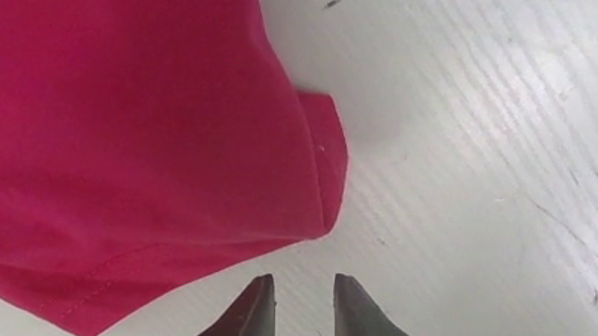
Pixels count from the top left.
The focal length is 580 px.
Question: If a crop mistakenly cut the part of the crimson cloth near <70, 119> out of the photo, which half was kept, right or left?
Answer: Right

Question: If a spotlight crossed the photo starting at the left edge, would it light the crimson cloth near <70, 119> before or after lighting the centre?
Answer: Before

